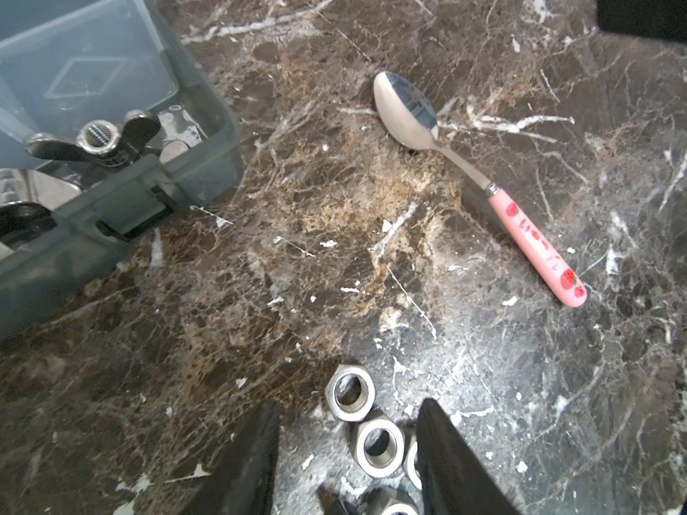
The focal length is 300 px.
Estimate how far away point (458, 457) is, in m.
0.069
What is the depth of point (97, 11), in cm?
11.7
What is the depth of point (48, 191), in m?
0.139
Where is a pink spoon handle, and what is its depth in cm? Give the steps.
Pixel: (569, 289)
Endpoints: (494, 195), (581, 304)
Size in pixels = √((581 - 494)² + (304 - 195)²) = 139 px
Physical size ≈ 8.0 cm
Depth = focal length × physical size / size in pixels = 300 × 8.0 / 139 = 17.3 cm
